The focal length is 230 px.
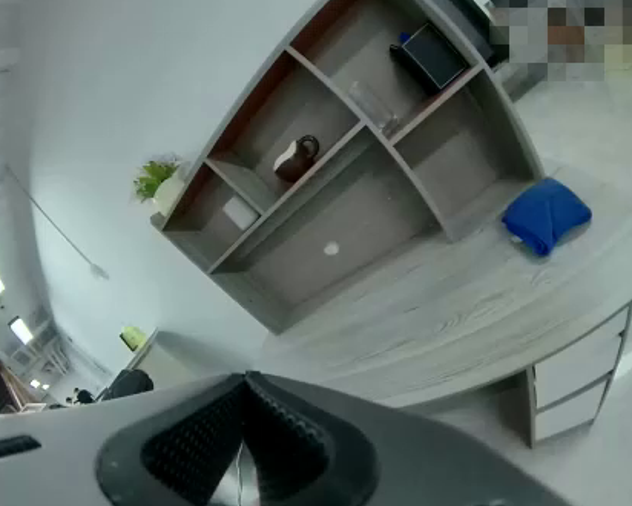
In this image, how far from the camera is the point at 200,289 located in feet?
3.346

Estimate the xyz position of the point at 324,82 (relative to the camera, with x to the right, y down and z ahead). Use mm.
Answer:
(33, -332, 409)

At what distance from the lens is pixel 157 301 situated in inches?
46.05

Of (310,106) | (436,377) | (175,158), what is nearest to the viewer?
(436,377)

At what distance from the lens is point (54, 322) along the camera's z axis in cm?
245.3

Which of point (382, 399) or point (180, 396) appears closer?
point (180, 396)

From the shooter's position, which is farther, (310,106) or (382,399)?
(310,106)

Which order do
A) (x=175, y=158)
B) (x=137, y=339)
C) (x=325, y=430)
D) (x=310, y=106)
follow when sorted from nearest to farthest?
1. (x=325, y=430)
2. (x=310, y=106)
3. (x=175, y=158)
4. (x=137, y=339)

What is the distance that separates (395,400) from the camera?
35.3 centimetres

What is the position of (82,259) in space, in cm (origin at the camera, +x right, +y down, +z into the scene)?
(-166.8, 3.3, 113.6)

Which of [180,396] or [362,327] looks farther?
[362,327]

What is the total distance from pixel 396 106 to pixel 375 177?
18.4 centimetres

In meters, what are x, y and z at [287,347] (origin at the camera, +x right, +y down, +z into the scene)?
(-0.081, 0.299, 0.702)

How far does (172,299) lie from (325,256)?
94.0 cm

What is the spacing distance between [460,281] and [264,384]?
1.569ft

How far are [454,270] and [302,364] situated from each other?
42.7cm

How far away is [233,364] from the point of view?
4.446ft

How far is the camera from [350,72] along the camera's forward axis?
0.493m

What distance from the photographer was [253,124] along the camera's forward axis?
0.581 meters

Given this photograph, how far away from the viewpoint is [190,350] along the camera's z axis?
1399mm

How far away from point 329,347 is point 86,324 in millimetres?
3009

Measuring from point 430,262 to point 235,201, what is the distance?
0.519 m

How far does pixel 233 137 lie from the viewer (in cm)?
56.6
